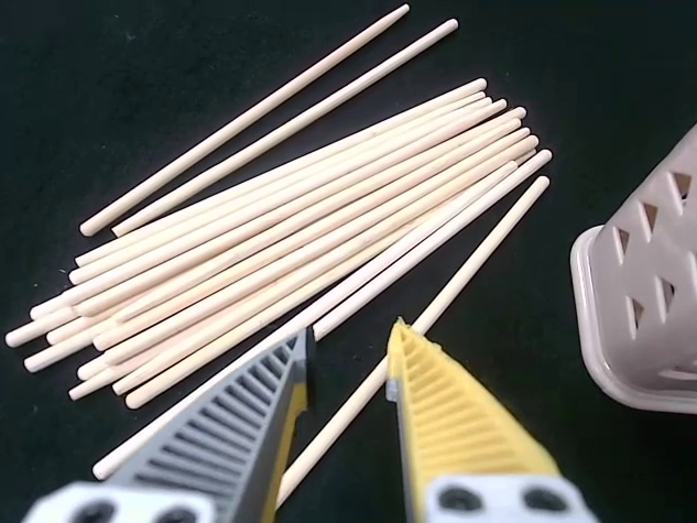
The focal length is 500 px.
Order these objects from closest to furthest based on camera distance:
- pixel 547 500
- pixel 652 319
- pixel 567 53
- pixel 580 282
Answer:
pixel 547 500 < pixel 652 319 < pixel 580 282 < pixel 567 53

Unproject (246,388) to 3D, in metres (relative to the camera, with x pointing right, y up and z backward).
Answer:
(-0.022, -0.027, -0.108)

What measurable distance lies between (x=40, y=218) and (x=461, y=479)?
0.192 m

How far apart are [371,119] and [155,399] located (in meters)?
0.147

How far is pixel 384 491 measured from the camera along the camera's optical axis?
0.163m

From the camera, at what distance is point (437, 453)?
0.292ft

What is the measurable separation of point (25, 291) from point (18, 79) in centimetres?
10.9

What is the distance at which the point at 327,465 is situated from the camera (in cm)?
16.5

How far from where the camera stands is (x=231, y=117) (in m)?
0.224

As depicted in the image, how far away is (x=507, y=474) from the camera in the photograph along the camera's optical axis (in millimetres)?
82

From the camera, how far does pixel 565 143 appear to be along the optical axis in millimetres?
227

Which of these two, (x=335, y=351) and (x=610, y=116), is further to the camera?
(x=610, y=116)

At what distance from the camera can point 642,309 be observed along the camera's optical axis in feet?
0.513

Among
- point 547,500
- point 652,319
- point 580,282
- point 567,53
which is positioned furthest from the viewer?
point 567,53

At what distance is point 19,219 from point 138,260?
0.056 m

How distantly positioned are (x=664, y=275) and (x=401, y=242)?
0.086 m

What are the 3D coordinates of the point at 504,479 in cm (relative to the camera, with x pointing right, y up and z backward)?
(2.3, -3.3, -7.7)

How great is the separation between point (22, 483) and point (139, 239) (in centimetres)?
9.0

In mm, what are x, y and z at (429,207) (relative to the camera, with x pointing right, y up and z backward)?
(33, 22, -202)

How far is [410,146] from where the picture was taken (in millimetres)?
212

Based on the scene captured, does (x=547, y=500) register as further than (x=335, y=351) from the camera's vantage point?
No

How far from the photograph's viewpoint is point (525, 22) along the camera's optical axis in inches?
10.23

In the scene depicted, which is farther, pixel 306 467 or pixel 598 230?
pixel 598 230
